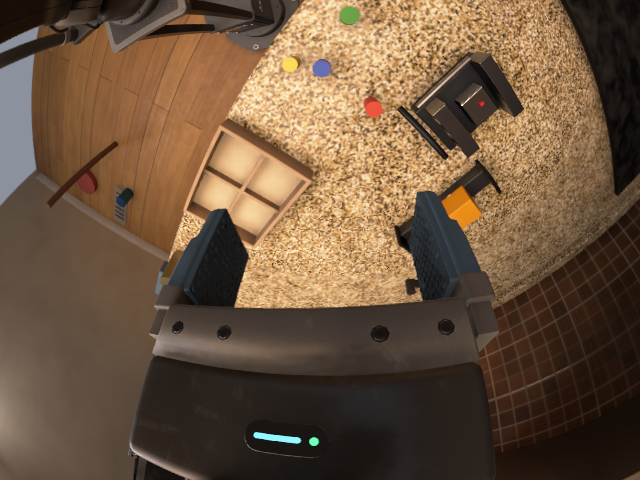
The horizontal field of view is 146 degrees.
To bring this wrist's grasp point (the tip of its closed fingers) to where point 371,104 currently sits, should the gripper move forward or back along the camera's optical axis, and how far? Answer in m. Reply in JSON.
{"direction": "forward", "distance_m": 0.203}

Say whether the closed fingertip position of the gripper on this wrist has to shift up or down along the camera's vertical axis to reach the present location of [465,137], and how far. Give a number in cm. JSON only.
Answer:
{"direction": "up", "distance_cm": 14.8}

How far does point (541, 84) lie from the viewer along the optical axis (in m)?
0.273

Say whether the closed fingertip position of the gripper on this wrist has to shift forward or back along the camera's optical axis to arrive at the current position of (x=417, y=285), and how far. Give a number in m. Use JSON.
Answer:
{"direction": "forward", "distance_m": 0.273}

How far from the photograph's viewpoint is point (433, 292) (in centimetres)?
9.4

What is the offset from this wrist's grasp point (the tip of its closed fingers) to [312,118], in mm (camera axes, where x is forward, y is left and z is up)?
(259, 14, 197)

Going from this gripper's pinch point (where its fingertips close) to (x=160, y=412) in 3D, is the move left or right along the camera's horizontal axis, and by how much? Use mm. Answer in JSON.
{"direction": "left", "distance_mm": 44}

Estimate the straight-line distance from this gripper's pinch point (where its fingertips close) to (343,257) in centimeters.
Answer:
50.7

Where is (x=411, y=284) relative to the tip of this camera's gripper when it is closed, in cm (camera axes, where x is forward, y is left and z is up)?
(25.5, -14.7, -7.9)

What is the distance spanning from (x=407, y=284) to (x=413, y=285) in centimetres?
1.0

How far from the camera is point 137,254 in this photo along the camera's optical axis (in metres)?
1.906

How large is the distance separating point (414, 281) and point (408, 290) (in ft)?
0.079

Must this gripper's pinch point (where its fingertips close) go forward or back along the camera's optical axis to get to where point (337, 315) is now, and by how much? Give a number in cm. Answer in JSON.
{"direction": "back", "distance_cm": 6.6}

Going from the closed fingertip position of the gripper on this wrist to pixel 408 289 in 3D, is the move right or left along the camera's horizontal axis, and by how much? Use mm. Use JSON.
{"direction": "right", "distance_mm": 141}

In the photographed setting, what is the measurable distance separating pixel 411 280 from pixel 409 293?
2.2 centimetres

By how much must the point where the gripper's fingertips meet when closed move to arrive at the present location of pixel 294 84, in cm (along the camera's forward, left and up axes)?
(21.7, 4.2, 24.1)

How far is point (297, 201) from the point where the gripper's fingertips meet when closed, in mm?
395

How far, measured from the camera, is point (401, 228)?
1.766 ft

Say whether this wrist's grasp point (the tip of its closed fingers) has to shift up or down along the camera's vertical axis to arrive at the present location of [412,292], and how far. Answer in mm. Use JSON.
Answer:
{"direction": "down", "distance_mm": 92}

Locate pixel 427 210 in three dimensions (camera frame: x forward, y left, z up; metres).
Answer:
(0.101, -0.046, 0.013)
